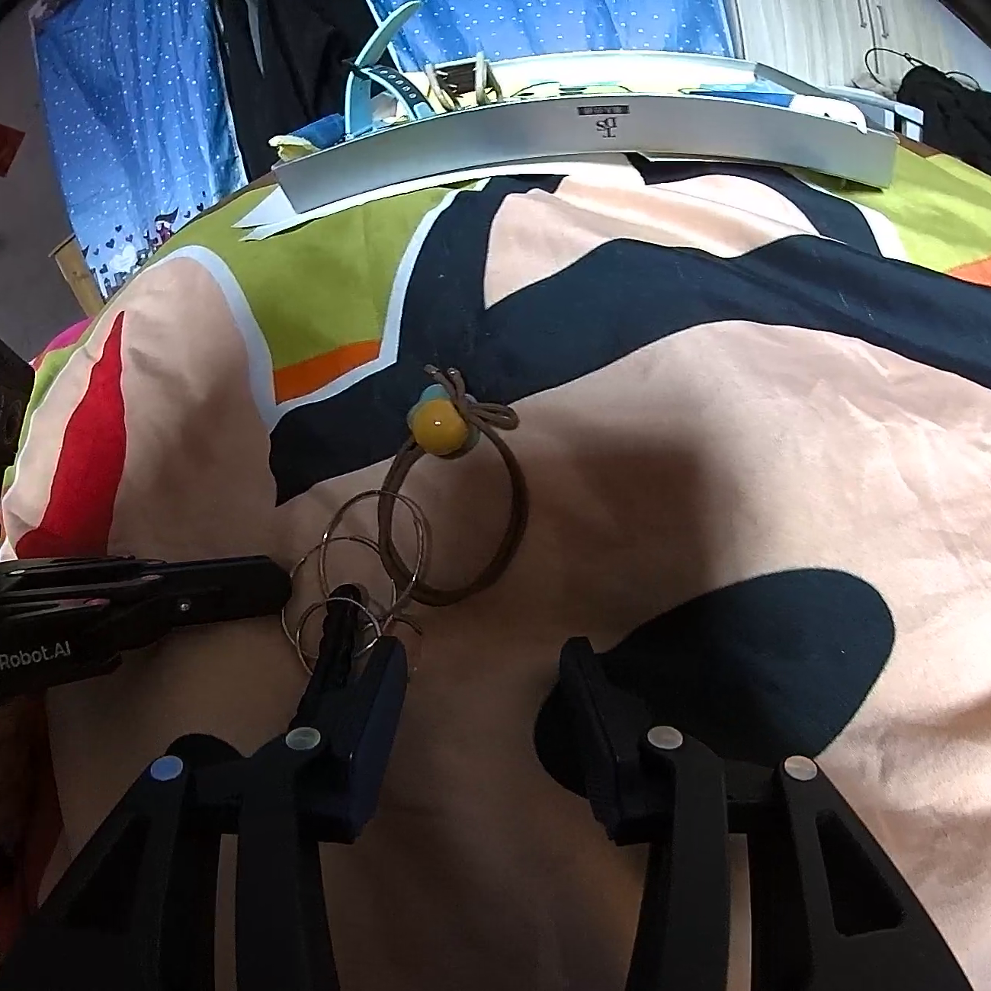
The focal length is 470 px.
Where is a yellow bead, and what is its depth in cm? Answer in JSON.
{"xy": [437, 424], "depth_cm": 14.1}
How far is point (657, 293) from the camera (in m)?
0.14
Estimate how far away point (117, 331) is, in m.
0.22
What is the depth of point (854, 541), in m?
0.10
